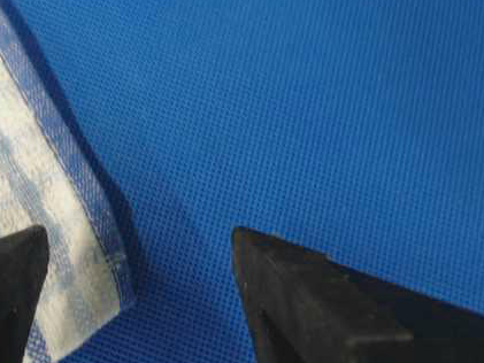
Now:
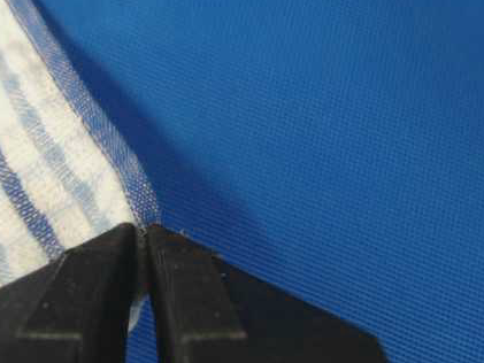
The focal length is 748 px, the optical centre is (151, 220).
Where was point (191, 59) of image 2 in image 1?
[142, 3]
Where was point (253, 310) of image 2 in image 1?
on the gripper
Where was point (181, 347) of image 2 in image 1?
on the gripper
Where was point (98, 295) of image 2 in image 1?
on the gripper
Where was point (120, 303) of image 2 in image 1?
on the gripper
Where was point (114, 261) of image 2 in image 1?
on the gripper
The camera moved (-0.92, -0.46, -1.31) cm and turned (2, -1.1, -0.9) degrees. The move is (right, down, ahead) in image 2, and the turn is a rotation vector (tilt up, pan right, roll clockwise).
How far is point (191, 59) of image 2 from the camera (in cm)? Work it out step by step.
Match in image 1: (142, 3)
Lens distortion: small
Without the rotation = (142, 3) rotated by (-2, 1.1, 0.9) degrees = (160, 31)
Parallax in x = 160 - 191 = -31 px
Pixels from centre = 160 - 151 = 9 px
Depth = (focal length · move right - pixels from centre · move ahead) / parallax = (748 · (-0.92) - 9 · (-1.31)) / (-31) = (-688.16 - (-11.79)) / (-31) = -676.37 / (-31) = 21.8 cm
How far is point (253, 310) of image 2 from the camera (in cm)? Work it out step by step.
Match in image 1: it moves with the camera, so can't triangulate
Depth by eye ≈ 9.9 cm
